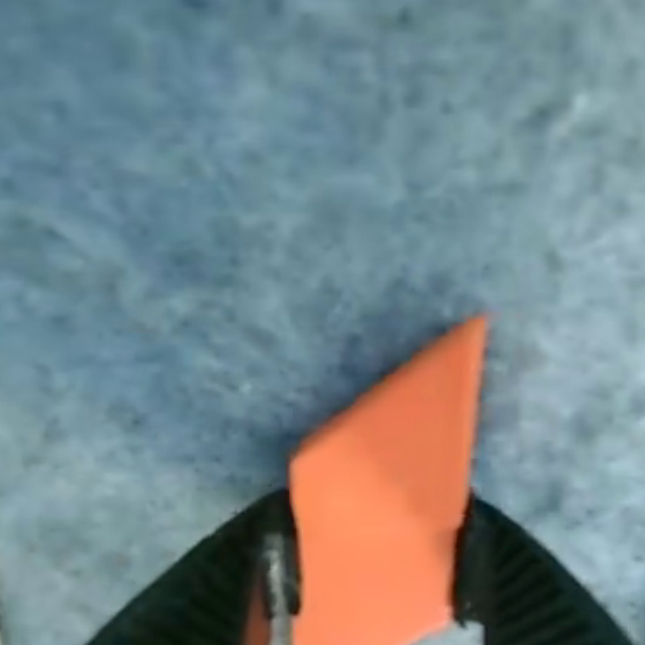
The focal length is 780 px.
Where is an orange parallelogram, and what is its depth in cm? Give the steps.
Location: (405, 429)
Opposite edges: (290, 497), (465, 517)
Size in the image = sqrt((465 - 290)**2 + (517 - 497)**2) = 176 px
Actual size ~ 2.5 cm
Depth = focal length * actual size / size in the image = 780 * 2.5 / 176 = 11.1 cm
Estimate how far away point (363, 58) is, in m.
0.093
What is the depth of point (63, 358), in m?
0.112
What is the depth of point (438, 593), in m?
0.116
